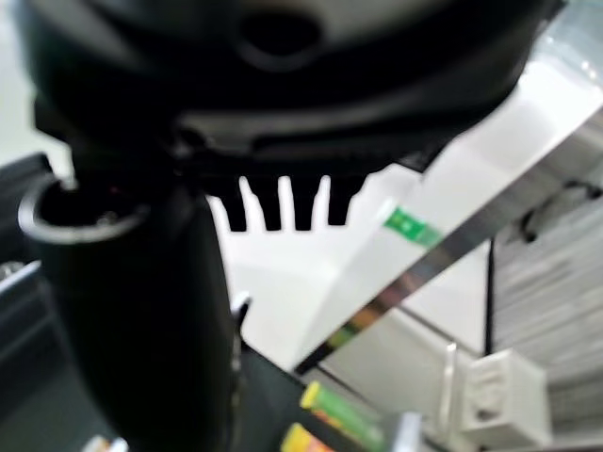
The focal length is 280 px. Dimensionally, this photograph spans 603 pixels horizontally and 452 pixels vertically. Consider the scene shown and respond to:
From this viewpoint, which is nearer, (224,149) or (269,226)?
(224,149)

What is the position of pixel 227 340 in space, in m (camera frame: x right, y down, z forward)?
(-0.023, 0.034, 0.091)

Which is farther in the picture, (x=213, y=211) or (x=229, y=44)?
(x=213, y=211)

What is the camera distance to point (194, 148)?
0.07 meters

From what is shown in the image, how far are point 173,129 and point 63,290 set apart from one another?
4.5 cm

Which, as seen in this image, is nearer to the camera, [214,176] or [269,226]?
[214,176]

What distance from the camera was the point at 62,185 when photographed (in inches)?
2.85

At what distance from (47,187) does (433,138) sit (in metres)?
0.09

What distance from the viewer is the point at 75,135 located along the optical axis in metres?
0.06

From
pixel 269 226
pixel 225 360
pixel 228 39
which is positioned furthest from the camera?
pixel 269 226

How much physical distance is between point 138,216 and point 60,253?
0.72 inches

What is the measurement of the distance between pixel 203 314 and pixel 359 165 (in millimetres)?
59

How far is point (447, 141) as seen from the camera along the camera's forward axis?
0.06 m

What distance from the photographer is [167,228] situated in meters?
0.07

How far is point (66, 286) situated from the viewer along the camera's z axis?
63 millimetres

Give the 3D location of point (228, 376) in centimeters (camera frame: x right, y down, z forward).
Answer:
(-2.4, 4.6, 9.4)

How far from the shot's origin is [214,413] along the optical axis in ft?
0.30

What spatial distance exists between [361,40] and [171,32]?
2.9 centimetres

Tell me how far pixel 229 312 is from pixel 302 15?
0.08 metres

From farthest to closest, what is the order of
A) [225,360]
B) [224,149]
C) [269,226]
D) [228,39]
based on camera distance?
[269,226] → [225,360] → [224,149] → [228,39]

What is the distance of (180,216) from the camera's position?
0.227ft

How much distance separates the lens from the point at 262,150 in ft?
0.21

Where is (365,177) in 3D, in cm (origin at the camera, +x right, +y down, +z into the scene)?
(2.1, -1.9, 9.2)
